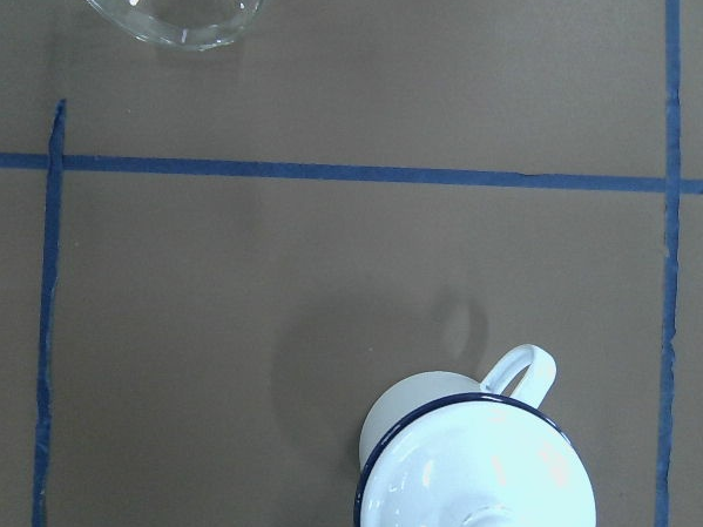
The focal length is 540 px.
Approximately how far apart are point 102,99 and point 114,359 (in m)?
0.165

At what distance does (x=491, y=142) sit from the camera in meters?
0.354

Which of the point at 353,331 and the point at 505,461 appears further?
the point at 353,331

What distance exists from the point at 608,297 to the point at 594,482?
0.399ft

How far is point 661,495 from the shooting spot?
35.4cm

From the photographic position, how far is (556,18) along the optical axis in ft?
1.169

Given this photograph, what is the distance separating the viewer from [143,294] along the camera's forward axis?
1.135ft

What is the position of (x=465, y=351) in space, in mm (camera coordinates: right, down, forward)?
(74, 57, 352)

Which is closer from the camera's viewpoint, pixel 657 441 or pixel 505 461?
pixel 505 461

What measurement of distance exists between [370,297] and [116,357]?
0.541ft

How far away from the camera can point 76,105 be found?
34.6cm

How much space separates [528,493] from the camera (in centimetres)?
23.5

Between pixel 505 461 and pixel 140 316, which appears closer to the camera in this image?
pixel 505 461

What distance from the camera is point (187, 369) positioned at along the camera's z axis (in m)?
0.346

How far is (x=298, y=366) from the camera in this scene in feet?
1.143

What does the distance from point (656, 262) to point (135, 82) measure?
1.168 feet

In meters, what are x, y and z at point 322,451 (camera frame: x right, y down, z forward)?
(-0.019, 0.121, 0.348)

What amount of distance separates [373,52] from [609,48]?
155 mm

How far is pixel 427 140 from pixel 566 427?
20.8 cm

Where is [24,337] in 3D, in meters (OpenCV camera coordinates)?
(-0.206, 0.047, 0.343)

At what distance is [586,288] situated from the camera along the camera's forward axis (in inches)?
13.95
